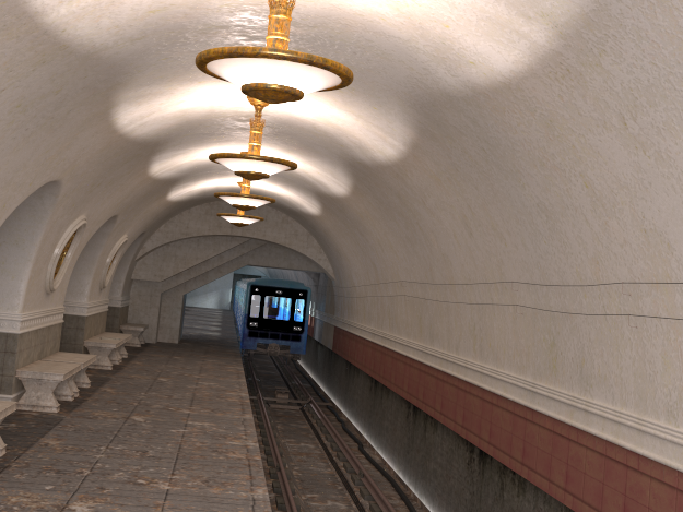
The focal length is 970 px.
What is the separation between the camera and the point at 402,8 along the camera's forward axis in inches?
262

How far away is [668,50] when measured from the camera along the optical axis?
194 inches

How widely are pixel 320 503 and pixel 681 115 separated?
998 centimetres

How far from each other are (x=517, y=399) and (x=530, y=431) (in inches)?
19.3

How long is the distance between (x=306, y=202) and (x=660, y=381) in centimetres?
1418

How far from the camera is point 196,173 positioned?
17888mm

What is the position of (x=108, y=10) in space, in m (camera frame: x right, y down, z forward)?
(-1.64, -1.73, 6.72)

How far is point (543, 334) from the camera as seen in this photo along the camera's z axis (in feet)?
29.8

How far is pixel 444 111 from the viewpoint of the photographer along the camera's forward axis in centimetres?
851

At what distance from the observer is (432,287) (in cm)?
1368

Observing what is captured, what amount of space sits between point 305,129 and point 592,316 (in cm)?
571

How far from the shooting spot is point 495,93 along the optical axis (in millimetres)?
7234

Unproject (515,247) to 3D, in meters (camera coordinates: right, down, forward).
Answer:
(1.67, -0.09, 9.34)

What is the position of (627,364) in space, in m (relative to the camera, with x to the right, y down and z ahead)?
(2.11, 0.80, 7.22)

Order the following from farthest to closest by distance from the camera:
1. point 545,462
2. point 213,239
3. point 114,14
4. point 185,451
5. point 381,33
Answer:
point 213,239, point 185,451, point 545,462, point 381,33, point 114,14

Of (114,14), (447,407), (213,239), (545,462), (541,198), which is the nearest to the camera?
(114,14)

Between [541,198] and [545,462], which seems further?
[545,462]

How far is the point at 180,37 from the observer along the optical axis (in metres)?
8.01

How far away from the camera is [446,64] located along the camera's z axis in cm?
739

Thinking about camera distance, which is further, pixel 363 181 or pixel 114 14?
pixel 363 181

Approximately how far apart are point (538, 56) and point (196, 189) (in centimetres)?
1534

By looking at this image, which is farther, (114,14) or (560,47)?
(114,14)

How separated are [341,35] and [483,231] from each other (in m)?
3.20
